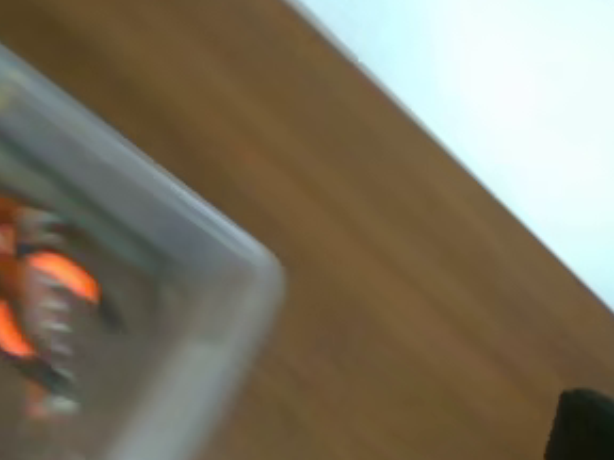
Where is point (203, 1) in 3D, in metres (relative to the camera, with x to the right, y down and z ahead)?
(-0.077, -0.171, 0.500)

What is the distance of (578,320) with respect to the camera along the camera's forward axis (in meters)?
0.59

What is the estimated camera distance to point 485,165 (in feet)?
1.84

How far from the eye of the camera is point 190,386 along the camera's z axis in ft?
1.43

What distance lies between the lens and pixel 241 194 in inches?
19.03

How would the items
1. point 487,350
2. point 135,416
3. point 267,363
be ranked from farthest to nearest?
point 487,350 → point 267,363 → point 135,416

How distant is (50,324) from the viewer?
410 mm

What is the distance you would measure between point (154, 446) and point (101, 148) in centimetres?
16.9

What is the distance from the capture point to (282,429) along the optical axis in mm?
464

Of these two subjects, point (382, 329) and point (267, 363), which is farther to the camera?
point (382, 329)

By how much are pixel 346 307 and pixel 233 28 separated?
22.1cm

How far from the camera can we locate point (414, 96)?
1.802 ft

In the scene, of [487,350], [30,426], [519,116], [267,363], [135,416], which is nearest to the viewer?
[30,426]

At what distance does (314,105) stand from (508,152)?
15.0 cm

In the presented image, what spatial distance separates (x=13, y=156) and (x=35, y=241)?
5.8 centimetres

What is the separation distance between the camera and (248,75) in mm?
504

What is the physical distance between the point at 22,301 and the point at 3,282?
0.02 m

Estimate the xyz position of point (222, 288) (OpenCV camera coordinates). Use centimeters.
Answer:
(-5.7, 3.9, 46.3)

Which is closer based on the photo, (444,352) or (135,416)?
(135,416)

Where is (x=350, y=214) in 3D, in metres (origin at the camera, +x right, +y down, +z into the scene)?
(0.030, -0.013, 0.519)

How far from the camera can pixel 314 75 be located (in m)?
0.53

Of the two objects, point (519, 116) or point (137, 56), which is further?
point (519, 116)

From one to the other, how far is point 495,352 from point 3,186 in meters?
0.37
